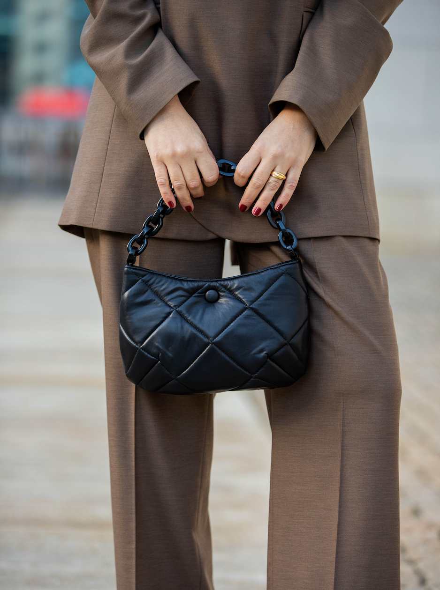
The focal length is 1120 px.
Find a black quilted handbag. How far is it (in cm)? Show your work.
Pixel: (213, 320)
Endpoints: (119, 326), (307, 317)
Apparent size = sqrt((307 - 119)**2 + (326 - 317)**2) = 188 px
Real size ~ 26.0 cm
Depth = focal length * real size / apparent size = 1120 * 26.0 / 188 = 154.9 cm
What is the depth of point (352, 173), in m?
1.619
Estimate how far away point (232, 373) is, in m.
1.531
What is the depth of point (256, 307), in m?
1.538
